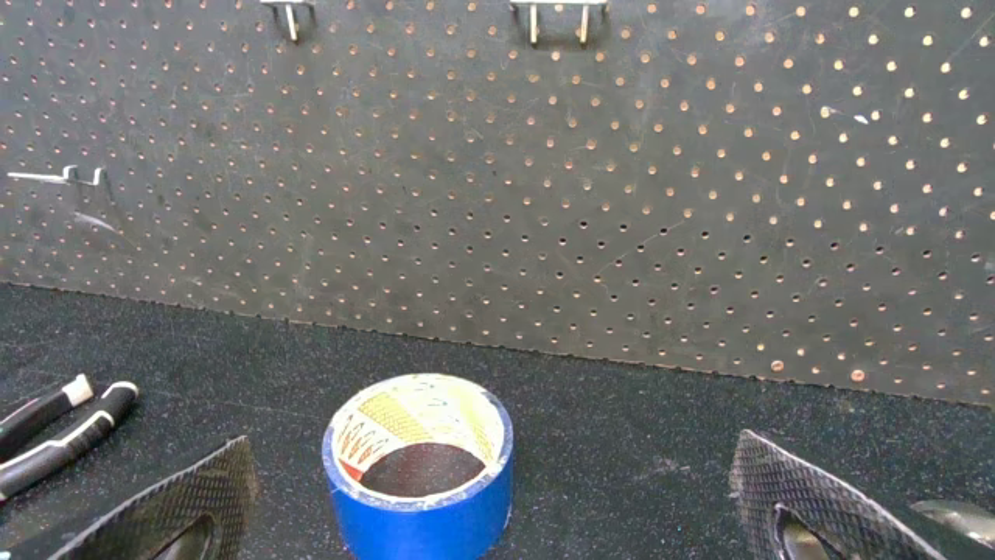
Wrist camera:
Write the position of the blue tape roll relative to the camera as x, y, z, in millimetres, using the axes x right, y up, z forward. (-22, -106, 224)
